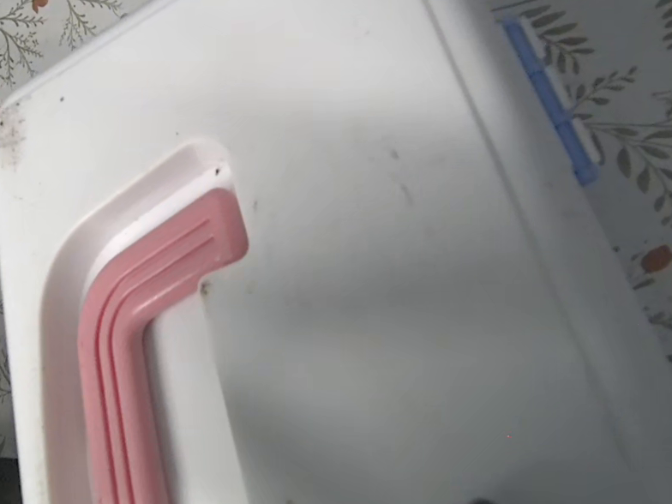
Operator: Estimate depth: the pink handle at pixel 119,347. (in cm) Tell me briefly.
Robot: Estimated at 13.7 cm.
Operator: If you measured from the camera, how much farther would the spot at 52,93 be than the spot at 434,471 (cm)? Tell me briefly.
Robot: Around 3.9 cm, I think.
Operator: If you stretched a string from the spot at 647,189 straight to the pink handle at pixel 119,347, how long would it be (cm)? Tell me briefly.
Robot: I'd say 18.7 cm.
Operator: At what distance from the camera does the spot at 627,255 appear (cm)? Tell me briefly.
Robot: 22.7 cm from the camera.
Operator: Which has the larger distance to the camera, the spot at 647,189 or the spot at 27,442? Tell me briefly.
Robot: That's the spot at 647,189.
